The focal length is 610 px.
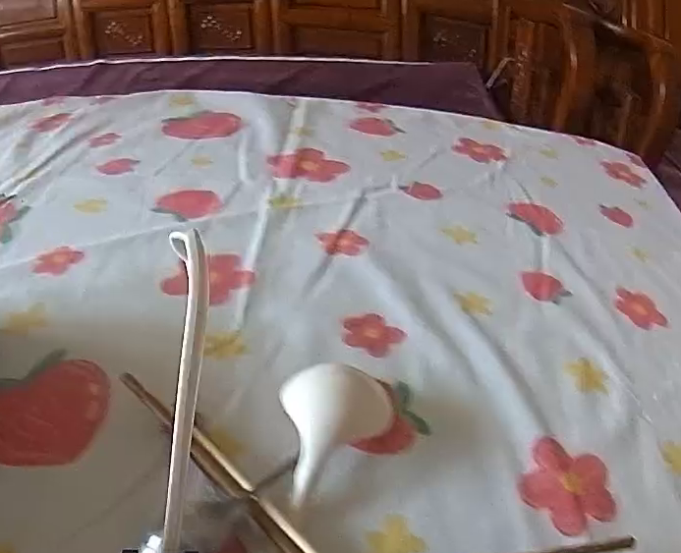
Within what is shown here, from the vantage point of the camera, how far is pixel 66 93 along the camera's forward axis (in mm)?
1029

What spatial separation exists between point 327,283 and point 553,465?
0.17 m

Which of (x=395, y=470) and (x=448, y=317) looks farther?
(x=448, y=317)

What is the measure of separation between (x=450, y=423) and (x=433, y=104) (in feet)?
2.64

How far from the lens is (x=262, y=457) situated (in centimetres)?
26.7

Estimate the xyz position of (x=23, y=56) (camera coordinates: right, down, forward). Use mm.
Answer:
(-700, -571, 1251)

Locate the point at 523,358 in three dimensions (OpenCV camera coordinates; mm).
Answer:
(109, 42, 344)

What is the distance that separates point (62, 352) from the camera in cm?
31.2

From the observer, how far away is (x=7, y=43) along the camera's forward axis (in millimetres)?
1237

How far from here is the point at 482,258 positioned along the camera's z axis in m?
0.42

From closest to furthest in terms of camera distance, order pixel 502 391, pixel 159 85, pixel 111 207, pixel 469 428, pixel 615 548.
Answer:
pixel 615 548 < pixel 469 428 < pixel 502 391 < pixel 111 207 < pixel 159 85

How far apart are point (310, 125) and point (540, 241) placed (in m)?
0.26

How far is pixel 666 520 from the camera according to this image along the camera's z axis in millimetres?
262

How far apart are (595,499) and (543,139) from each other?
46.2 centimetres

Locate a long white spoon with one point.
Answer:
(190,349)

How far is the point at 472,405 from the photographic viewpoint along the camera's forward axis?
30.8 cm

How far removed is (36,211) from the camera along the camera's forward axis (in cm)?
44.2

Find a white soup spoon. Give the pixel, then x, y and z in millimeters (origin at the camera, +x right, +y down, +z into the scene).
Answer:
(325, 405), at (-6, 57, 268)
